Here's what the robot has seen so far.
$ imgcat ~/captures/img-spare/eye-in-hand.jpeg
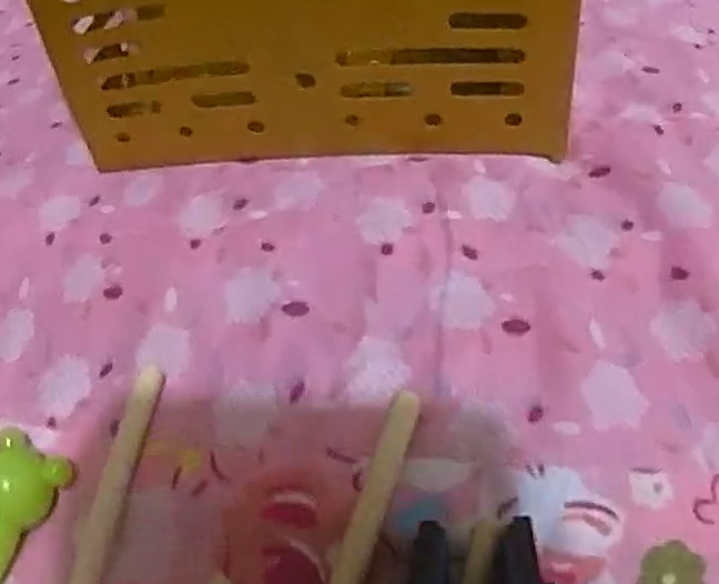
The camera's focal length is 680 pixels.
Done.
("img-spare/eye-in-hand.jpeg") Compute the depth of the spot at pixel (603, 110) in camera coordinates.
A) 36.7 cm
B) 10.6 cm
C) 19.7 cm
C
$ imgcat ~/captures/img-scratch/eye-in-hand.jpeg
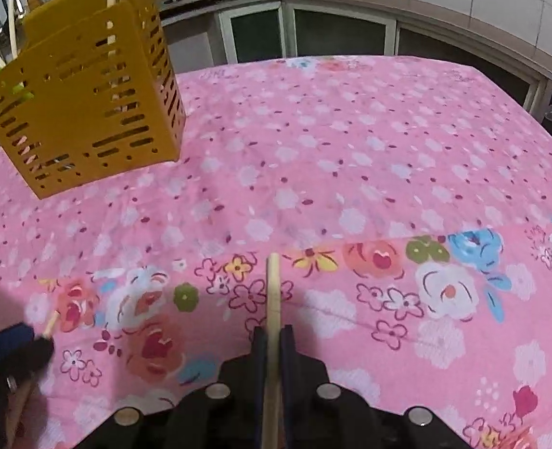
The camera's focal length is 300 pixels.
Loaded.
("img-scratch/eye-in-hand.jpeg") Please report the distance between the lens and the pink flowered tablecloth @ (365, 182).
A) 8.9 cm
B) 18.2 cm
B
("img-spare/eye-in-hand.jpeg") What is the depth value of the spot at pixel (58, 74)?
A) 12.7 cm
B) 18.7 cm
B
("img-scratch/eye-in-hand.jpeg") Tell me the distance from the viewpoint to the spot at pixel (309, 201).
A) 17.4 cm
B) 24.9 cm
A
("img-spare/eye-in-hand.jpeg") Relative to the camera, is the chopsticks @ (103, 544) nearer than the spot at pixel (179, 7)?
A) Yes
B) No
A
